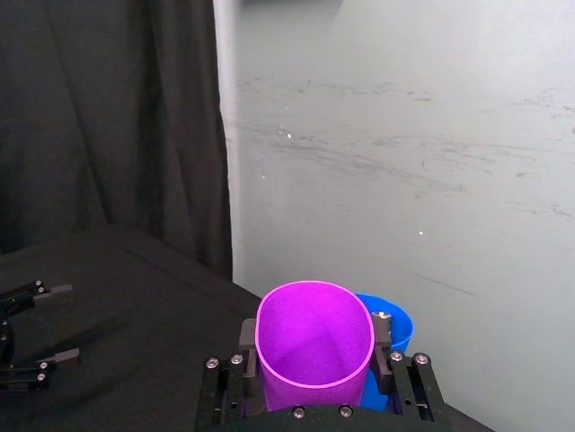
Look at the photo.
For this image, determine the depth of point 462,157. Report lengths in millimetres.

The camera is 565 mm from point 462,157.

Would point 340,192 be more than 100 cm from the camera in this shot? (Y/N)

N

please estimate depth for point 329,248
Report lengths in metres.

I'd estimate 0.818 m.

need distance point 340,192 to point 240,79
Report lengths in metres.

0.362 m

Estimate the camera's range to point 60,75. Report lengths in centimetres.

Depth: 64.9 cm.

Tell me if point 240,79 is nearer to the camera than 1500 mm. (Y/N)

Y

